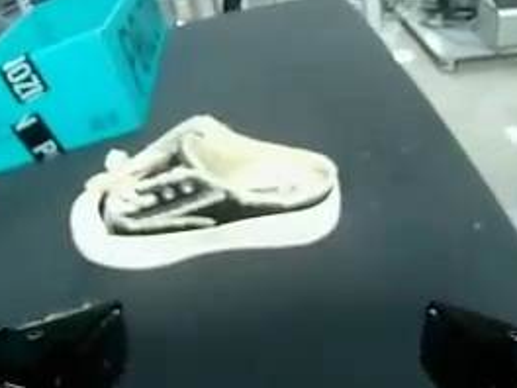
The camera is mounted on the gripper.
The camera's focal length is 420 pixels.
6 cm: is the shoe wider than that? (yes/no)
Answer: Yes
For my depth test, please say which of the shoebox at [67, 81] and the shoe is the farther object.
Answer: shoebox
